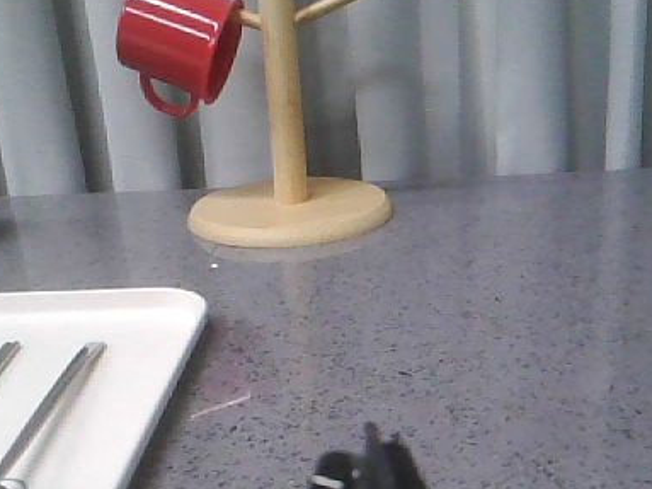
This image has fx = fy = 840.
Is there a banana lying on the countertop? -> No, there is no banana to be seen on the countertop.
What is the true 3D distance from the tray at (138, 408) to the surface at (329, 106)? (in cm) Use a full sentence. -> Going straight from the tray at (138, 408) to the surface at (329, 106) covers 41.3 cm.
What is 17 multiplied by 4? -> 17 multiplied by 4 is 68.
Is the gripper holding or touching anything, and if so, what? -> Nothing that can be seen
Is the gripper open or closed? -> It looks closed, since the dark tips at the bottom edge are close together, though only a little of them shows.
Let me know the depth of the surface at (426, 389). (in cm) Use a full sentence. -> In this image, the depth of the surface at (426, 389) is roughly 35.8 cm.
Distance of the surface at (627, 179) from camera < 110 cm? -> yes
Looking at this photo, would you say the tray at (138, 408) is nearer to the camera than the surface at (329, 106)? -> yes
